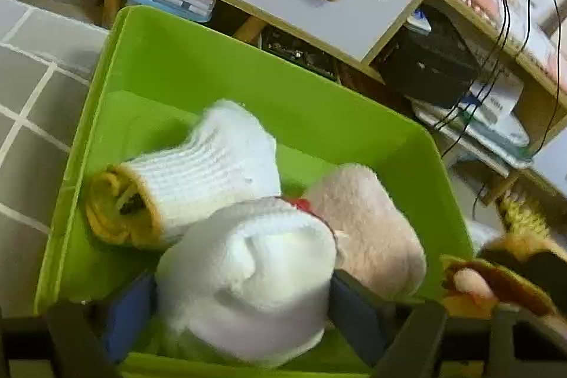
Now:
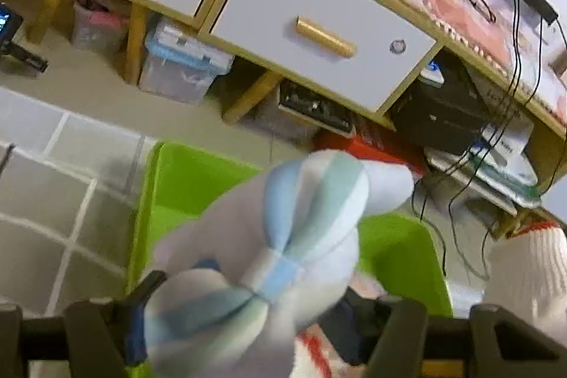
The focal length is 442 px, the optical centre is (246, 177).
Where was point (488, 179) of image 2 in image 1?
[478, 136]
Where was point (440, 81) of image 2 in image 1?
[427, 29]
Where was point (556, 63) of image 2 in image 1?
[545, 24]
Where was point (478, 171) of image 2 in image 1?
[468, 127]
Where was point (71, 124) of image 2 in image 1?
[36, 17]
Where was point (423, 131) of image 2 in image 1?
[410, 82]
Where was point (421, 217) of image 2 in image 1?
hidden
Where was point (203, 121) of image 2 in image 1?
hidden
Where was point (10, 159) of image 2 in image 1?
out of view
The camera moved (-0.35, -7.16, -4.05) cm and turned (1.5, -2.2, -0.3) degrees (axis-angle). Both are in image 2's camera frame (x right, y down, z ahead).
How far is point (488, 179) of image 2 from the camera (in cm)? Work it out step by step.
Match in image 1: (478, 136)
Lens distortion: too large to triangulate
Depth by eye ≈ 90.3 cm
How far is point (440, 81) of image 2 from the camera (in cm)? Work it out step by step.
Match in image 1: (427, 29)
Lens distortion: too large to triangulate
Depth by eye ≈ 77.4 cm
